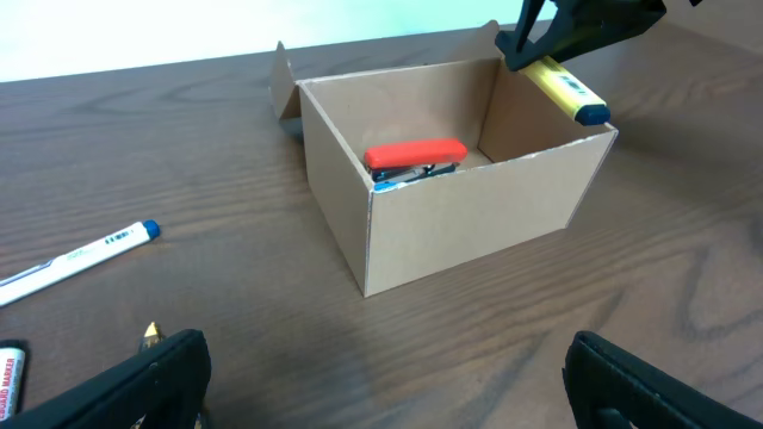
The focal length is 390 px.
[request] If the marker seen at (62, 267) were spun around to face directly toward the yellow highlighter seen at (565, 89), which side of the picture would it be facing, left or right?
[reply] right
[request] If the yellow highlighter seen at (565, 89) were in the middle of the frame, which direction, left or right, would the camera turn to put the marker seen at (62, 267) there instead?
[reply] left
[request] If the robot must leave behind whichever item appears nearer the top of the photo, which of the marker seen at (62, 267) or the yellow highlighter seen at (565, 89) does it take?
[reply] the marker
